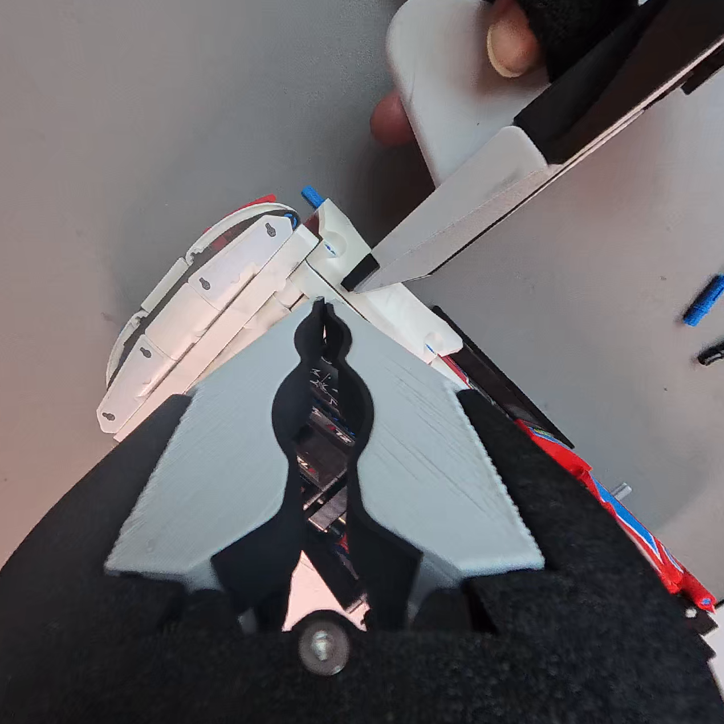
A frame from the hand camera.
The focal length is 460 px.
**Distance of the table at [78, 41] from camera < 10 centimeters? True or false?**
false

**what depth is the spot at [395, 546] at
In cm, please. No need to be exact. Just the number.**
7

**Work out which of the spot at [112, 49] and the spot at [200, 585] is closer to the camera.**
spot at [200, 585]

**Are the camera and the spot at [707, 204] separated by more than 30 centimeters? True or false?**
false

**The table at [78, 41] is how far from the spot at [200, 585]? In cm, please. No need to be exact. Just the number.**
19

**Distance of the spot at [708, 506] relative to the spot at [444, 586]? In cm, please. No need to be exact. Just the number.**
26

